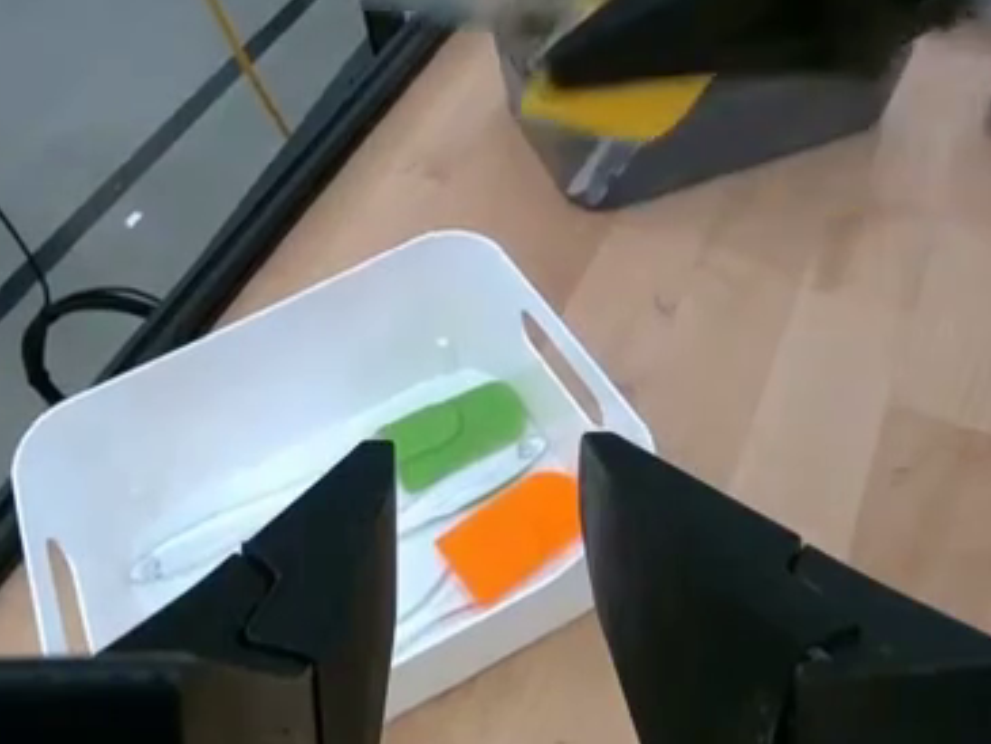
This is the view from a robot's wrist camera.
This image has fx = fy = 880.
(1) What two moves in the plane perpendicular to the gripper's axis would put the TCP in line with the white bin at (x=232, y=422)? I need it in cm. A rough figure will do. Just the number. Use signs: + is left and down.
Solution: (8, 11)
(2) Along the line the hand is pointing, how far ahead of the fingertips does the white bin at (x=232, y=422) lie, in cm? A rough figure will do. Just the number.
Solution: 23
